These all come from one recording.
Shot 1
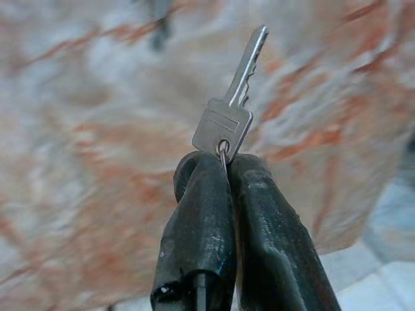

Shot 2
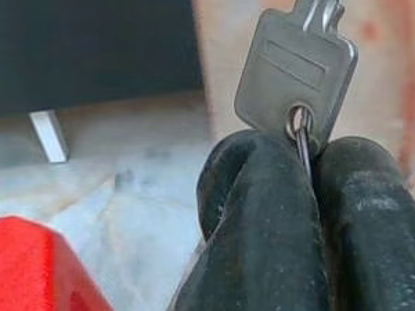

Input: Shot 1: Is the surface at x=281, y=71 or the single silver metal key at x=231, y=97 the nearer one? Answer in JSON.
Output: {"value": "single silver metal key at x=231, y=97"}
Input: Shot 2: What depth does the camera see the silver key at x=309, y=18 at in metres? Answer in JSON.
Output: {"value_m": 0.101}
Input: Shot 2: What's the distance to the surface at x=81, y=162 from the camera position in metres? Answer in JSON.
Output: {"value_m": 1.280}
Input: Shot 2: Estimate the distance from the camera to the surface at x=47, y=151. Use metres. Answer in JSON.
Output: {"value_m": 1.254}
